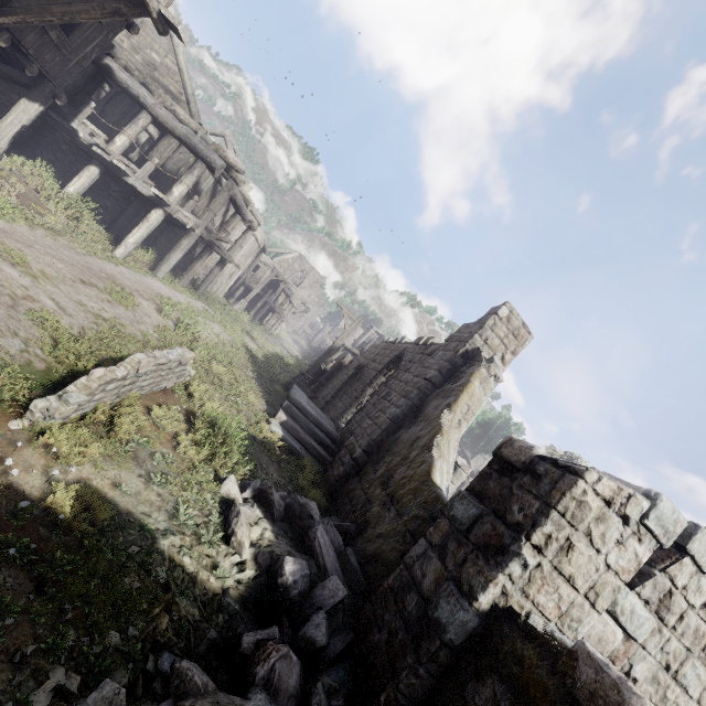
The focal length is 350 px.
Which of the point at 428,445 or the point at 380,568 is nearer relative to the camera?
the point at 380,568

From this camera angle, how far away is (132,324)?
25.3ft

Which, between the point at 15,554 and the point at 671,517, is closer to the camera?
the point at 15,554

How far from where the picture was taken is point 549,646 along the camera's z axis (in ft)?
10.4

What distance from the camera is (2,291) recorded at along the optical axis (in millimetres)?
5121

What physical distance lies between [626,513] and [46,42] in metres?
15.1

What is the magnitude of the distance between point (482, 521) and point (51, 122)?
16414 mm

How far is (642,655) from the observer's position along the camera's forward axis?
4484 millimetres

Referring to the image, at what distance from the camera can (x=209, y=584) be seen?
4.16 meters

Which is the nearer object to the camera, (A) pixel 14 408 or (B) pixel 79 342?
(A) pixel 14 408

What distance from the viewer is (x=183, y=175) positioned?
12.0 m

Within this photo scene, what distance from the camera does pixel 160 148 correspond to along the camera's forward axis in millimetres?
14023

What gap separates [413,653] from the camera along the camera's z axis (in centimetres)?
374

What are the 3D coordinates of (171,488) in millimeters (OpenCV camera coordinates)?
(-2482, 1848, 4828)

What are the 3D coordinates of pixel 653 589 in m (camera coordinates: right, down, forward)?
(3.77, 2.97, 4.43)

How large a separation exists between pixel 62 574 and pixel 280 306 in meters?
37.7

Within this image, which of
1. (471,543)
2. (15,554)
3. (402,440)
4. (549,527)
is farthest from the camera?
(402,440)

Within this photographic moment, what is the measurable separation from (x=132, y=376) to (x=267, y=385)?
8416 mm

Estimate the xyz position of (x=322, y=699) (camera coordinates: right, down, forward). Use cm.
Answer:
(-29, 334, 340)

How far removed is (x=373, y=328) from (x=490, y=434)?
2154cm

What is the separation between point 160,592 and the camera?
143 inches

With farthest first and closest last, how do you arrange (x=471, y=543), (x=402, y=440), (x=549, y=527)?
(x=402, y=440)
(x=471, y=543)
(x=549, y=527)

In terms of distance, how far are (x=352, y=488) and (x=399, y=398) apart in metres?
2.76
